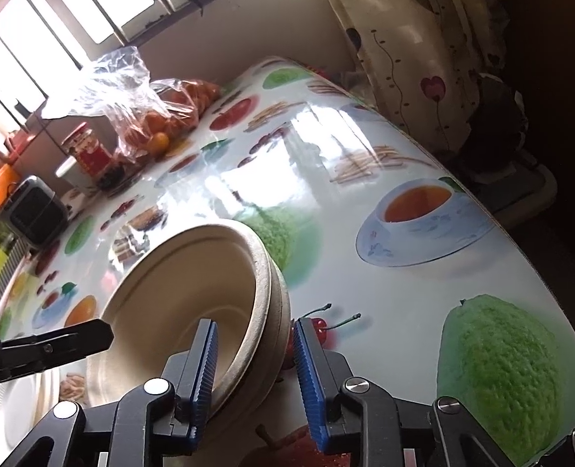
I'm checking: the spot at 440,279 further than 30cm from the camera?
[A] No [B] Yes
A
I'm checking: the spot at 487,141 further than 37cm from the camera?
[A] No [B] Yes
B
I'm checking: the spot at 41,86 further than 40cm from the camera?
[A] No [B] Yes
B
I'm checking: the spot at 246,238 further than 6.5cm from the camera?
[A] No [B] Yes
B
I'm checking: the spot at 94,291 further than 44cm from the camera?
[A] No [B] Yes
A
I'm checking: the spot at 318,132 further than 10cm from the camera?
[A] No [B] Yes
B
